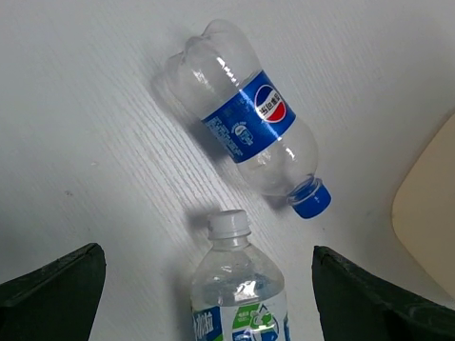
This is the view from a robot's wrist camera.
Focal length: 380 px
Operator: Find the true width of the bottle at [218, 79]. Report lengths in m. Digits only.
Robot: 0.053
Operator: Along its longest axis, how long is the bottle at [218, 79], in m? Digits only.
Robot: 0.159
Operator: How far do you reckon the blue label at [256, 117] is from the blue cap at [308, 208], in m? Digits only.
Robot: 0.084
Operator: open gripper how much for the blue label at [256, 117], in m? Digits only.
Robot: 0.052
Operator: Depth to the bottle at [218, 79], please. Report lengths in m. Digits only.
Robot: 0.248
